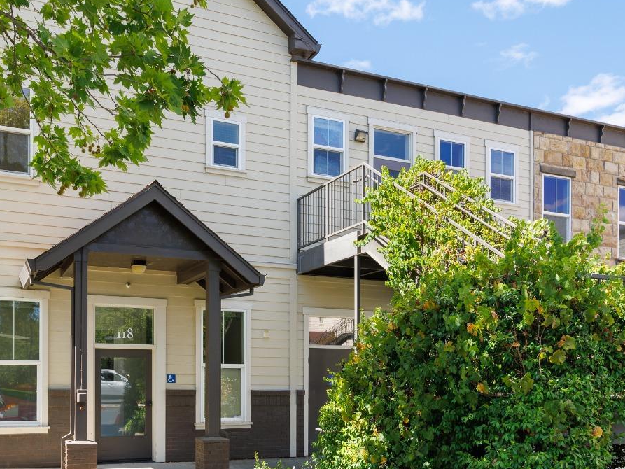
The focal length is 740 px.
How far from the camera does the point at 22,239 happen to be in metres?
12.5

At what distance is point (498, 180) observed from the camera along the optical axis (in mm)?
17202

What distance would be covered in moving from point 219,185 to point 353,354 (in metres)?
5.95

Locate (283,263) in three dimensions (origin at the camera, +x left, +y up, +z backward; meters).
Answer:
(0.58, -0.57, -14.51)

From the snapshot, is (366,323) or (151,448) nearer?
(366,323)

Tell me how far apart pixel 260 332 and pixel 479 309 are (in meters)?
7.90

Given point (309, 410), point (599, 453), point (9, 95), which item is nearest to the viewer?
point (599, 453)

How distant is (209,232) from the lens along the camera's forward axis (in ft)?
39.9

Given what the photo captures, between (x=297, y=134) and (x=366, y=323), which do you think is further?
(x=297, y=134)

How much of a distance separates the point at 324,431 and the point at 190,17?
5.48 m

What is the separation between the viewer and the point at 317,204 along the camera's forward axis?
14.6m

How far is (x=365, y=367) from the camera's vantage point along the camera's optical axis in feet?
28.2

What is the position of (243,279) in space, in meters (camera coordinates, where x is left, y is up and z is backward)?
(1.17, -0.77, -12.60)

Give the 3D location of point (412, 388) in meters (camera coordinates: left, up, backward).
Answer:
(-1.05, -1.62, -7.73)

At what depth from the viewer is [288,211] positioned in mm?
14674

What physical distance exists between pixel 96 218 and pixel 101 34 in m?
5.60

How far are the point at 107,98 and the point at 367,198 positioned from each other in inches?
203

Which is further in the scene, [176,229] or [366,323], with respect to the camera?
[176,229]

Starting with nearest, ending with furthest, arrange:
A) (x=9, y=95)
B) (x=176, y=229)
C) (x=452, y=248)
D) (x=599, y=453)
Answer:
(x=599, y=453), (x=9, y=95), (x=452, y=248), (x=176, y=229)

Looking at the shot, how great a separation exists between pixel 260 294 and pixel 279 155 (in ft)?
9.10

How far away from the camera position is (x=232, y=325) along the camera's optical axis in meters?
14.1

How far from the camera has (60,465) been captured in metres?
12.3

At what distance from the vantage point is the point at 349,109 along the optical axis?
15.6 m
